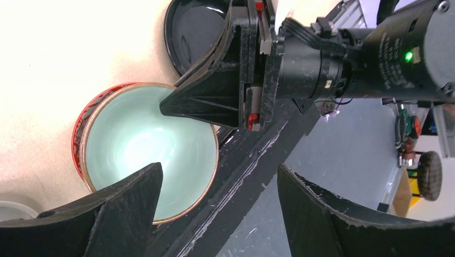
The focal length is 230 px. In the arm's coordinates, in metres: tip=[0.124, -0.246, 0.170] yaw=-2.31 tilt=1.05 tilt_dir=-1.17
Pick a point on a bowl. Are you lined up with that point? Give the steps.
Bowl: pixel (133, 137)
Where the gripper would land if it went straight down: (162, 159)
Gap right in the picture ≈ -0.029 m
Gap up in the picture ≈ 0.020 m
Picture right, in the arm's axes = (cos(yaw), sin(yaw)) = (cos(-2.31), sin(-2.31)) = (-0.674, -0.739)
Picture up, in the arm's axes = (-sin(yaw), cos(yaw)) = (0.739, -0.674)
Move = gap right × picture right + gap up × picture up = -0.029 × (-0.674, -0.739) + 0.020 × (0.739, -0.674) = (0.034, 0.008) m
New position = tip + move = (0.124, -0.246) + (0.034, 0.008) = (0.158, -0.238) m
Distance to move = √(0.034² + 0.008²) = 0.035 m
Lined up (within 0.02 m)? 0.035 ≥ 0.02, so no
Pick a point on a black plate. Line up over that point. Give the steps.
Black plate: pixel (195, 17)
Where the gripper would land if it went straight down: (162, 159)
Gap right in the picture ≈ 0.057 m
Gap up in the picture ≈ 0.187 m
Picture right, in the arm's axes = (cos(yaw), sin(yaw)) = (cos(-2.31), sin(-2.31)) = (-0.674, -0.739)
Picture up, in the arm's axes = (-sin(yaw), cos(yaw)) = (0.739, -0.674)
Move = gap right × picture right + gap up × picture up = 0.057 × (-0.674, -0.739) + 0.187 × (0.739, -0.674) = (0.100, -0.168) m
New position = tip + move = (0.124, -0.246) + (0.100, -0.168) = (0.224, -0.414) m
Distance to move = √(0.100² + (-0.168)²) = 0.196 m
Lined up to begin with (within 0.02 m)? 0.196 ≥ 0.02, so no
